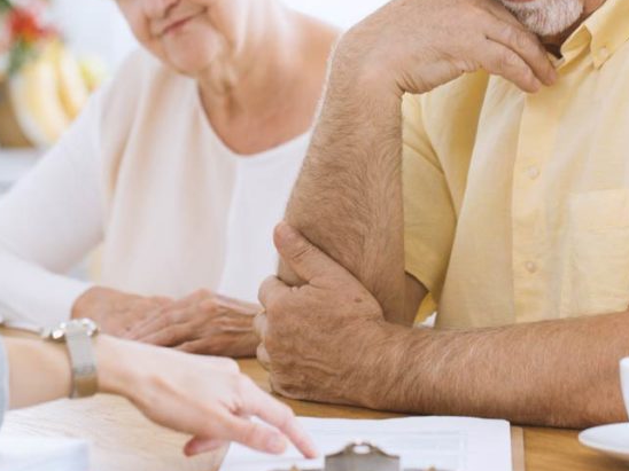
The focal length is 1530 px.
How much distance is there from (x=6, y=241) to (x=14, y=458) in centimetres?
124

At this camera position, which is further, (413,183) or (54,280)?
(54,280)

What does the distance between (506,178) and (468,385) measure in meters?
0.39

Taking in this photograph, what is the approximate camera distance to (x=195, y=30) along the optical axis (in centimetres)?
230

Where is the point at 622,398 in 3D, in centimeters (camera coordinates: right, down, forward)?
(27, 14, 139)

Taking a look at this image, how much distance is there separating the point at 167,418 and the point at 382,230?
56 cm

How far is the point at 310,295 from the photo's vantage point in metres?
1.62

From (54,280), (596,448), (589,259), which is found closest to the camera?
(596,448)

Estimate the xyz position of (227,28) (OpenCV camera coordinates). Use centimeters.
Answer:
(-13, -32, 231)

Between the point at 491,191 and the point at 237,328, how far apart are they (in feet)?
1.16

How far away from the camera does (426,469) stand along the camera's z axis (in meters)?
1.21

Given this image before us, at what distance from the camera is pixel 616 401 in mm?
1388

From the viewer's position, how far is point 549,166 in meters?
1.69

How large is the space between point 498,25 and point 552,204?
0.21 m

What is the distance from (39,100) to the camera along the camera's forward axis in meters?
3.60

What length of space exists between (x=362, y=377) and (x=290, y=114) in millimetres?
957

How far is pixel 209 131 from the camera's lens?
2.42 meters

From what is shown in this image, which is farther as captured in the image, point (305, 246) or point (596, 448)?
point (305, 246)

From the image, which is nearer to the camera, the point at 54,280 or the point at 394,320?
the point at 394,320

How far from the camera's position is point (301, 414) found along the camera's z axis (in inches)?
58.4

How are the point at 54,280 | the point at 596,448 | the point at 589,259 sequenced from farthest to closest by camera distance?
the point at 54,280, the point at 589,259, the point at 596,448

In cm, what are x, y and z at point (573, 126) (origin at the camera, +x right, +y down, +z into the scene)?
(28, -12, 168)

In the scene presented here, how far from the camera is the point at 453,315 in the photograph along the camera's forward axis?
1806mm
